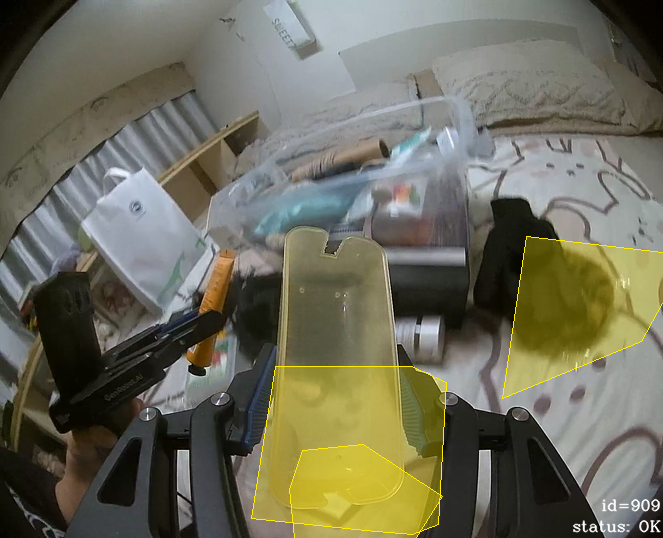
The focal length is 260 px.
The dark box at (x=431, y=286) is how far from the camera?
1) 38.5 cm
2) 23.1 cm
2
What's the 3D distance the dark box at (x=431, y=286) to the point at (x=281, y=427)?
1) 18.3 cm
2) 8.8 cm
1
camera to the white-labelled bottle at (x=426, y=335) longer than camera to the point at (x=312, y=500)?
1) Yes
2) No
1
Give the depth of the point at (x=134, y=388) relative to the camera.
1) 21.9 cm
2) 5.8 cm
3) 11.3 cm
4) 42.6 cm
3
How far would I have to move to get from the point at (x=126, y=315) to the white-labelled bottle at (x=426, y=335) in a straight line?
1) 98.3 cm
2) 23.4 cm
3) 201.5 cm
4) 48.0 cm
1
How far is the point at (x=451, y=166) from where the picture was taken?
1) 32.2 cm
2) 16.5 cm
2
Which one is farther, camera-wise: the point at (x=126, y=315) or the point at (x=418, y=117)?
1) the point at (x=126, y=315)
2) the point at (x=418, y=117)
1
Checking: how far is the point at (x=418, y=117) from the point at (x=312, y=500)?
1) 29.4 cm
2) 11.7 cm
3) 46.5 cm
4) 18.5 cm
3
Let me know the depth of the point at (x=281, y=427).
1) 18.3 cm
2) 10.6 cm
2
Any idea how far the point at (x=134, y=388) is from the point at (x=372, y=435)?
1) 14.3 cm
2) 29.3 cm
1
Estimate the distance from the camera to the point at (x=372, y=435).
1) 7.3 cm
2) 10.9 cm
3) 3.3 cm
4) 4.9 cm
2
